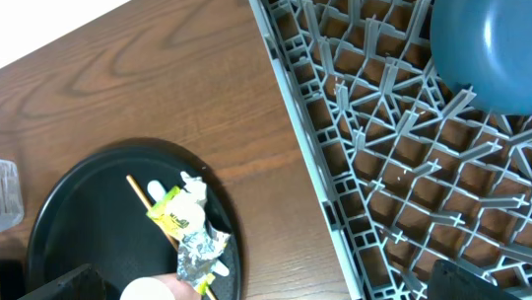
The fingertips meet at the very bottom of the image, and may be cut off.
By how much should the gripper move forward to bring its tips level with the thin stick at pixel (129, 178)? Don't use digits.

Fourteen inches.

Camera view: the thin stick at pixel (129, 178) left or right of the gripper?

Left.

